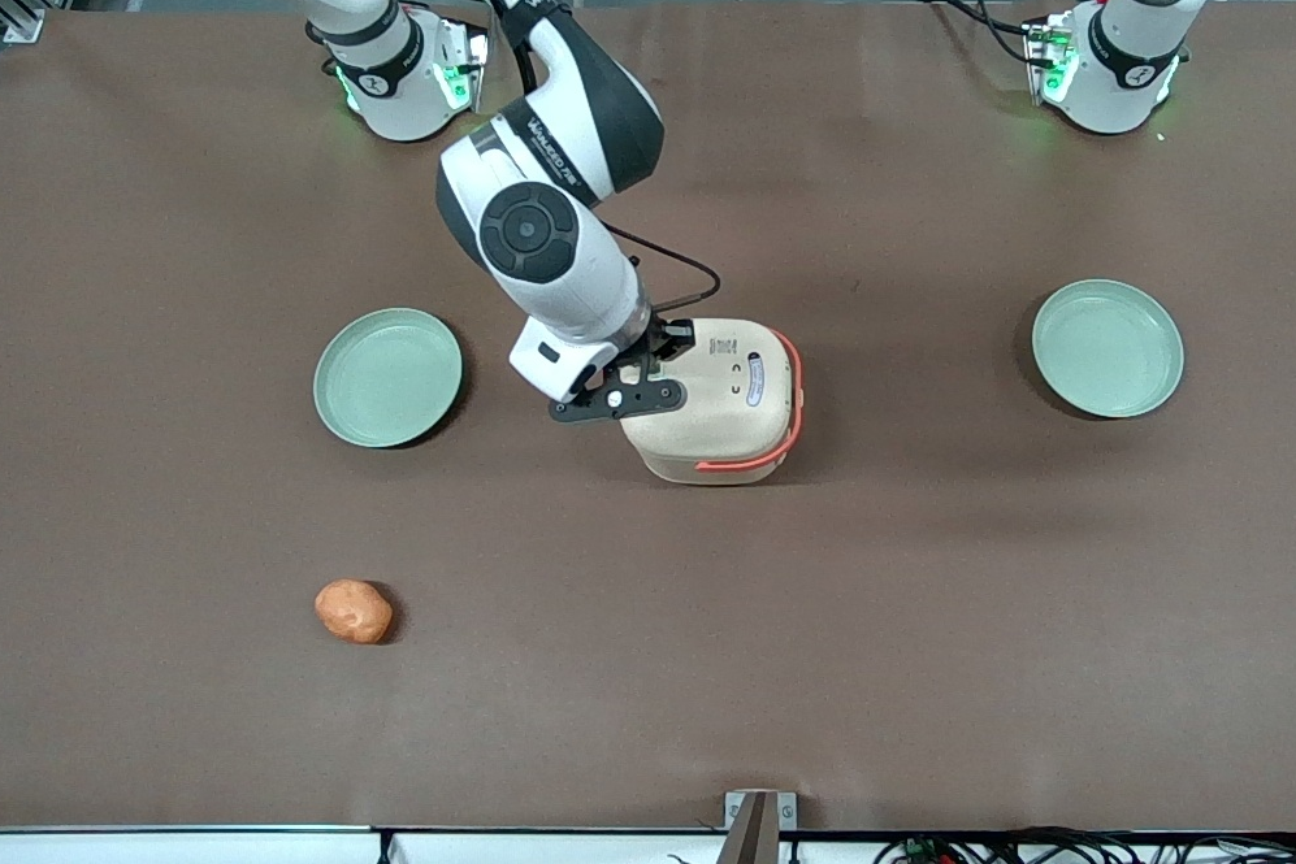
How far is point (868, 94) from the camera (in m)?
1.301
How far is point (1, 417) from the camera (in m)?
1.148
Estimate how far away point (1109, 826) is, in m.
0.950
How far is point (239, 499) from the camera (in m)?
1.102
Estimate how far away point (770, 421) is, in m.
0.931
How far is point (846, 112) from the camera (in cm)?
128.7
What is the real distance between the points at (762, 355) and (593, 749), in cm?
49.6
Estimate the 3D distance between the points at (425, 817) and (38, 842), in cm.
44.2
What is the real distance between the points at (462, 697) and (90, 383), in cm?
69.0
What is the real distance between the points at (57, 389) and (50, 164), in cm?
37.7
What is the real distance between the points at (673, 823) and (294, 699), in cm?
47.3
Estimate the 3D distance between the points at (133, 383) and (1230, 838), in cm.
147.9
